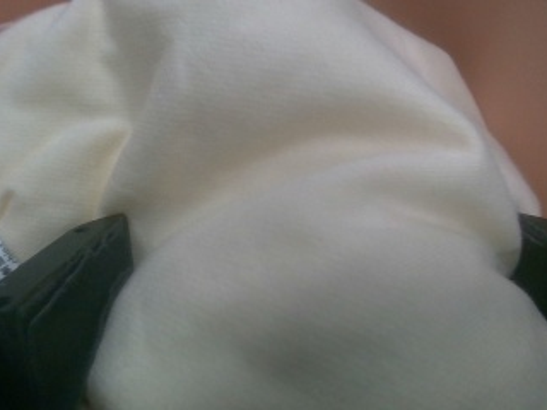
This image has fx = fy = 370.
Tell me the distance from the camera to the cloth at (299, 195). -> 73 millimetres
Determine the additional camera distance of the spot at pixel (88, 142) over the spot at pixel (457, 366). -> 36 millimetres
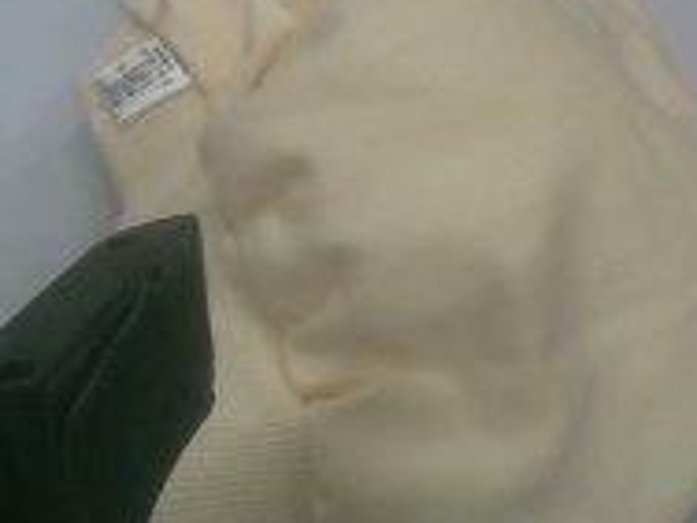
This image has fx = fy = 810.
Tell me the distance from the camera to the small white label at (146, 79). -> 199 millimetres
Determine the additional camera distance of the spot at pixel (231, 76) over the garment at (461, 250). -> 64 millimetres
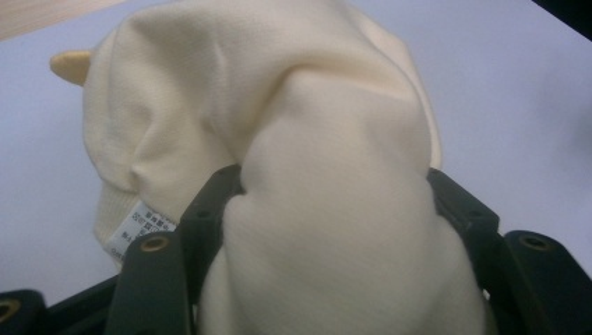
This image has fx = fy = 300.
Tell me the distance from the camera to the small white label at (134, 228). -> 106 millimetres
